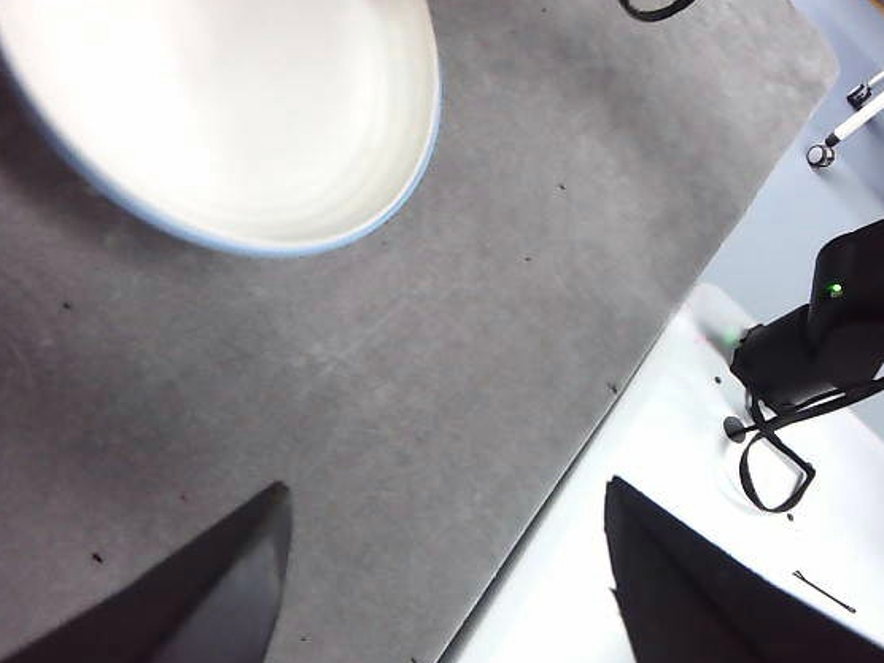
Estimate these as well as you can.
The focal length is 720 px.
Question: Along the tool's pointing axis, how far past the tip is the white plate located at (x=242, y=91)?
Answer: 243 mm.

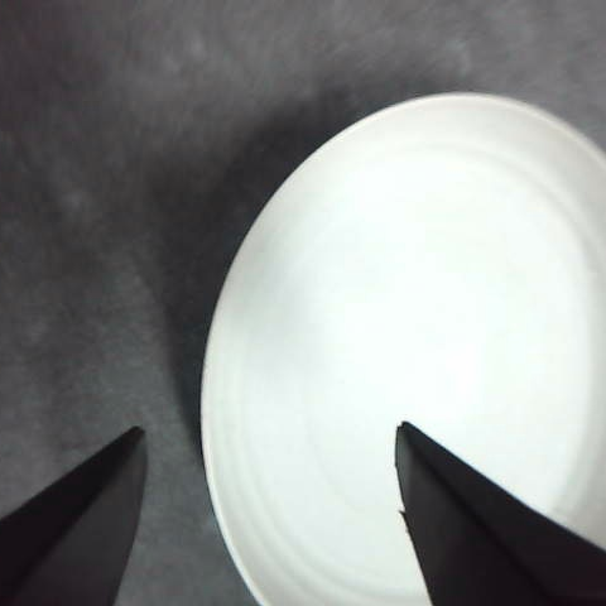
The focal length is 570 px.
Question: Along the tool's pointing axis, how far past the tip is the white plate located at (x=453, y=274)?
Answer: 114 mm.

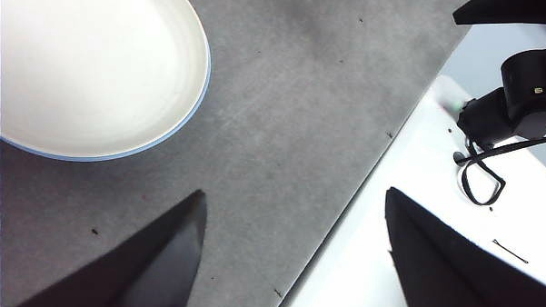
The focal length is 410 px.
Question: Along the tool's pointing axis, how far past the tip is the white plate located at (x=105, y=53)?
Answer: 225 mm.

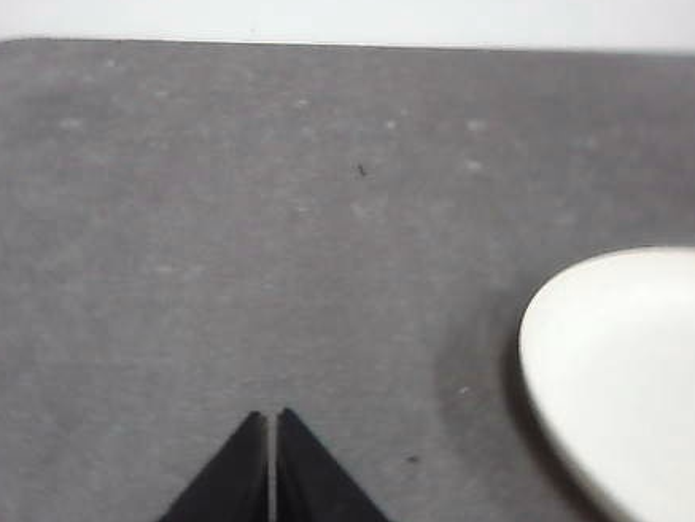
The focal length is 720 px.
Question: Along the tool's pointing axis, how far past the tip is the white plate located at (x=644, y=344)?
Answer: 188 mm.

